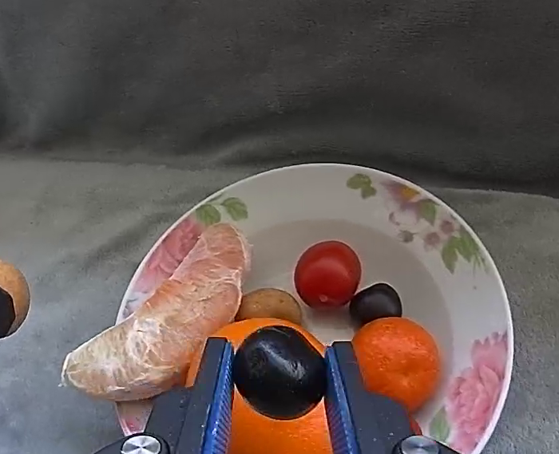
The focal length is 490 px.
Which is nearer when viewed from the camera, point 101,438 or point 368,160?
point 101,438

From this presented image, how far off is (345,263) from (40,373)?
0.600 ft

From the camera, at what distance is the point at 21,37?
289 mm

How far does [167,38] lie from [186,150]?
0.092m

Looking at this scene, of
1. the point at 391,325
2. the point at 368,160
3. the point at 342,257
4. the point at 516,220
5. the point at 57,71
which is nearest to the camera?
the point at 391,325

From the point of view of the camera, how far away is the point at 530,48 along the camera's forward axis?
0.198m

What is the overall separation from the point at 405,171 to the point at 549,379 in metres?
0.142

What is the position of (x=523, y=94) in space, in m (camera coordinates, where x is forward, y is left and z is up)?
(0.218, -0.122, 0.066)

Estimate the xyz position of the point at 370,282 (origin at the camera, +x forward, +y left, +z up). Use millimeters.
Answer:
(235, -44, -27)

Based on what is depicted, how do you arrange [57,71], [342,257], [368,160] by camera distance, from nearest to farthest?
[342,257] < [368,160] < [57,71]

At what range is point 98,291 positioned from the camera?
0.891 ft

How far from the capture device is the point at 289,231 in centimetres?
25.0

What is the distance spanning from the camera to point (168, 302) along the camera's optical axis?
0.209 m

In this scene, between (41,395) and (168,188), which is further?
(168,188)

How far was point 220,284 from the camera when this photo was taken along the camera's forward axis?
213 mm

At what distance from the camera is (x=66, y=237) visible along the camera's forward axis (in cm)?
29.9

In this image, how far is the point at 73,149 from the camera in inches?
14.49

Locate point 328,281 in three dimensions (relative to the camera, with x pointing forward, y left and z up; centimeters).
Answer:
(21.7, -2.2, -2.4)

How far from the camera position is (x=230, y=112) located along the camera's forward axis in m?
0.299

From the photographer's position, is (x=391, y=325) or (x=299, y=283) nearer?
(x=391, y=325)

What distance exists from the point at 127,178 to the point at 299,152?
11.4 cm

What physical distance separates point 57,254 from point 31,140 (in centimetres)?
15.1

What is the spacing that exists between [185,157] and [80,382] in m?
0.186
